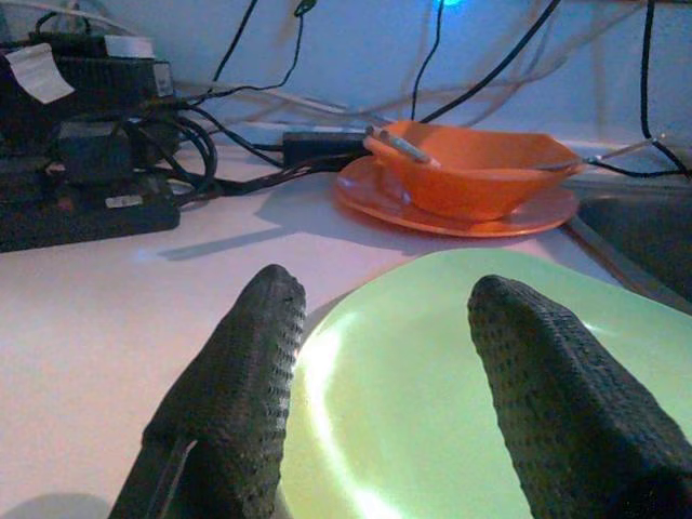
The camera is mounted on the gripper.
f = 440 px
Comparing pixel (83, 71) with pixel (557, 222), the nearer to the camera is pixel (557, 222).
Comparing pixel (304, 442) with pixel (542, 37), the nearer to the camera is pixel (304, 442).
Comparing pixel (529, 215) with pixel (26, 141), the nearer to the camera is pixel (529, 215).
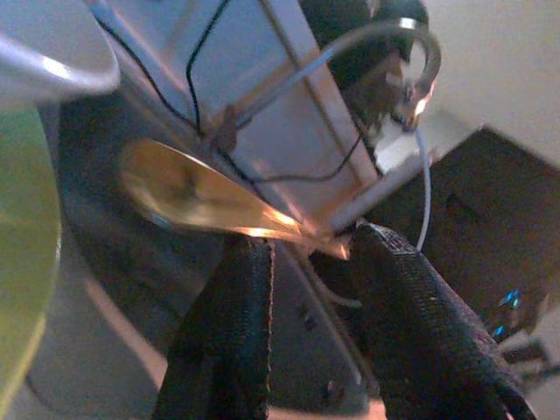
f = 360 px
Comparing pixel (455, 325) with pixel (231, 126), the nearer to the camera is pixel (455, 325).
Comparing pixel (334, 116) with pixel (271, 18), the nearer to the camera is pixel (271, 18).
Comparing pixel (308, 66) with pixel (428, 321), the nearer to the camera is pixel (428, 321).
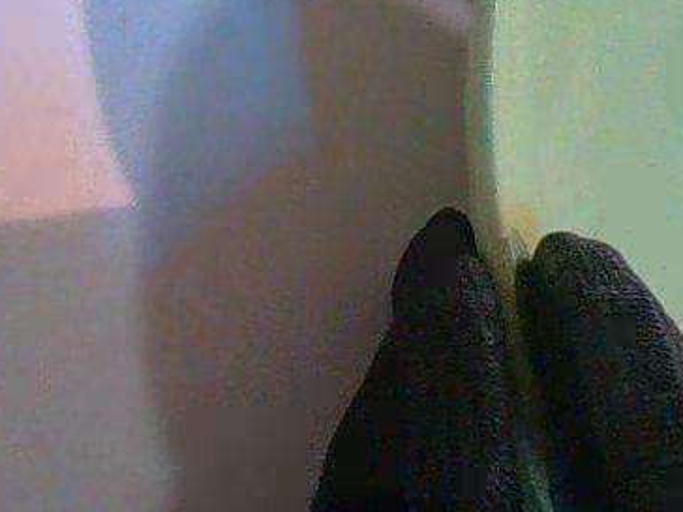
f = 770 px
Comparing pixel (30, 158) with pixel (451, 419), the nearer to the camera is pixel (451, 419).
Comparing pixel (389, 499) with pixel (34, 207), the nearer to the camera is pixel (389, 499).
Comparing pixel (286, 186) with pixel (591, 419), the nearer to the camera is pixel (591, 419).
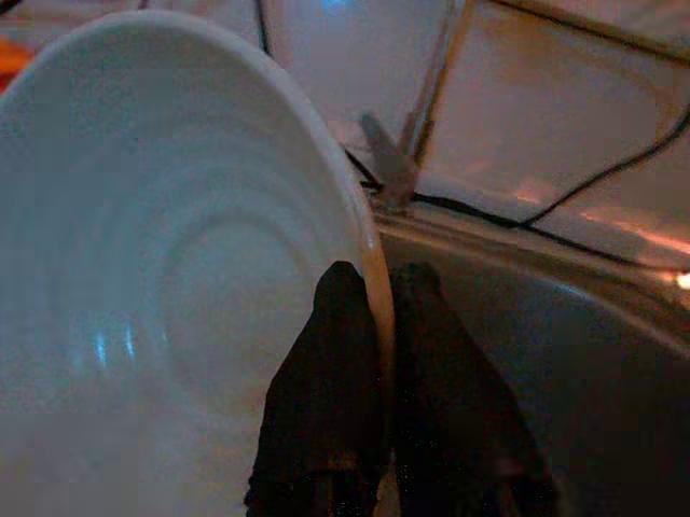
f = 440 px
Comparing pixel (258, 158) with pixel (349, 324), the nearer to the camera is pixel (349, 324).
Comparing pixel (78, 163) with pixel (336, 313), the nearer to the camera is pixel (336, 313).
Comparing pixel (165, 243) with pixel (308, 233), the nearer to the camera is pixel (308, 233).
